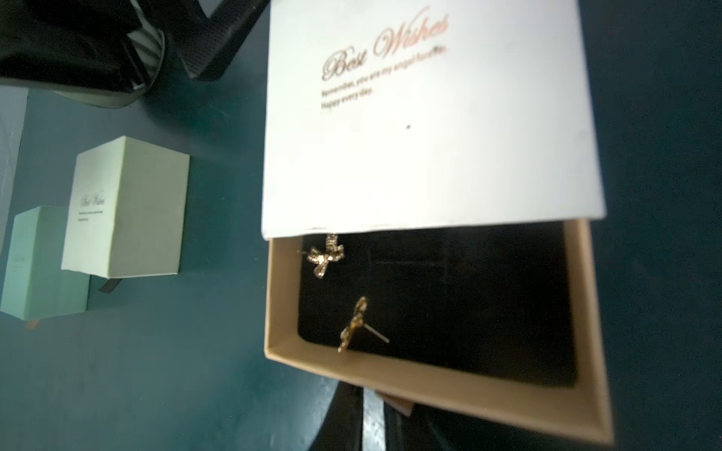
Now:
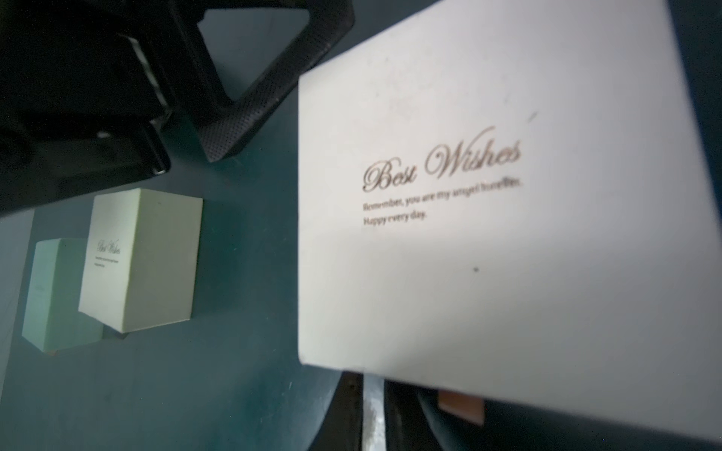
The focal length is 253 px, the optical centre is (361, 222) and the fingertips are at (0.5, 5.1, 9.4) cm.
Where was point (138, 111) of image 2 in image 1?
[115, 14]
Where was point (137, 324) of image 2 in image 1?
[124, 271]
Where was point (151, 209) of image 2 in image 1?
[137, 158]
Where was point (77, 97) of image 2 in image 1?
out of view
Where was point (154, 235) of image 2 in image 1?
[140, 185]
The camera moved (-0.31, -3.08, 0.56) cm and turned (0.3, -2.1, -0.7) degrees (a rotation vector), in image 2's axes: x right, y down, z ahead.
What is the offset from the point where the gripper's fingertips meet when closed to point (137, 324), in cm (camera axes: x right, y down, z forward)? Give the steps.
In image 1: (124, 271)
Lens distortion: small
Corrected for the turn = (124, 271) rotated by (-0.3, 2.1, 0.7) degrees = (140, 268)
Parallax in y = 268 - 324 = -56 px
Pixels from centre = 268 - 222 = 46 px
Depth = (focal length * move down - pixels from centre * move ahead) / parallax = (253 * (-3.08) - 46 * 0.56) / (-56) = (-779.24 - 25.76) / (-56) = -805 / (-56) = 14.4 cm
Right of the camera: about -12.8 cm
Down from the camera: about 5.4 cm
Offset = (right, down, depth) - fingertips = (-12.8, 5.4, 14.4) - (0.5, 5.1, 9.4) = (-13.3, 0.3, 5.0) cm
Between the fingers? no
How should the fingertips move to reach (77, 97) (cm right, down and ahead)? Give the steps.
In image 1: out of view, so can't triangulate
Depth: about 7.6 cm
Right of the camera: about -8.6 cm
Down from the camera: about -3.5 cm
Offset = (right, down, depth) - fingertips = (-8.6, -3.5, 7.6) - (0.5, 5.1, 9.4) = (-9.1, -8.6, -1.8) cm
Between the fingers? no
